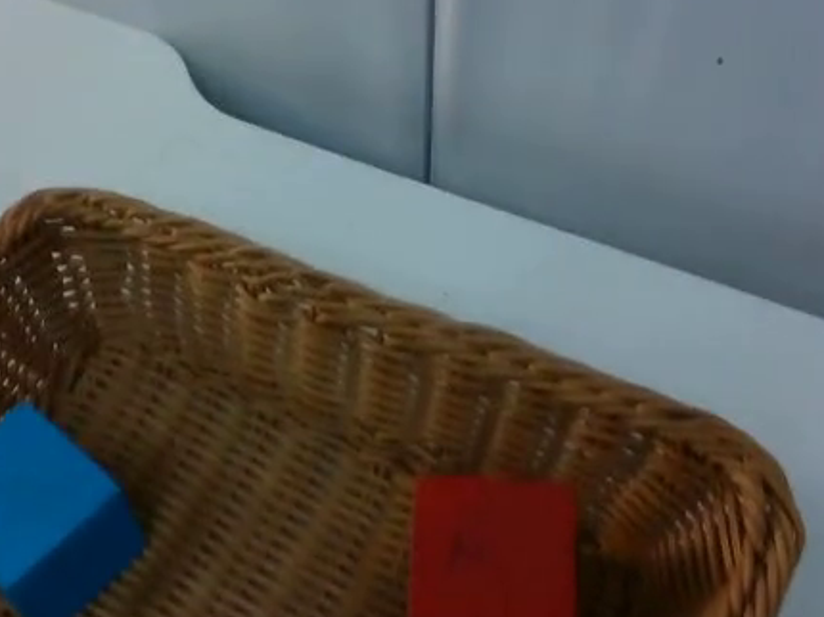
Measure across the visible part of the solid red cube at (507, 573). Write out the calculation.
Real size ≈ 4.8 cm
Endpoints: (411, 573), (575, 573)
Size in pixels = 575 - 411 = 164 px
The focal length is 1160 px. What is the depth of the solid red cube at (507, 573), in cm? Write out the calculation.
Distance = focal length * real size / size in pixels = 1160 * 4.8 / 164 = 34.0 cm
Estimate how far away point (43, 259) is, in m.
0.432
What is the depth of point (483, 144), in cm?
49.8
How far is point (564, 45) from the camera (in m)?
0.431
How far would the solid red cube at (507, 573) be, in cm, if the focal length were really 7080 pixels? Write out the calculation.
Distance = focal length * real size / size in pixels = 7080 * 4.8 / 164 = 207.2 cm
